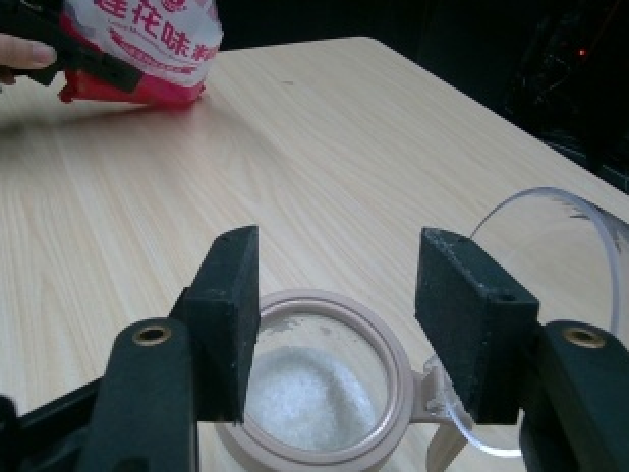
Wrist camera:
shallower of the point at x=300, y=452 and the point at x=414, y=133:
The point at x=300, y=452.
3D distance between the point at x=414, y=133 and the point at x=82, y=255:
362 mm.
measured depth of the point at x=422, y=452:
247 mm.
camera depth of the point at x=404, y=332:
303 mm.
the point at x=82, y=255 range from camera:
310 mm.
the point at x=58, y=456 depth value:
60 mm.
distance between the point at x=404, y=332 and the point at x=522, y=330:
238 mm.
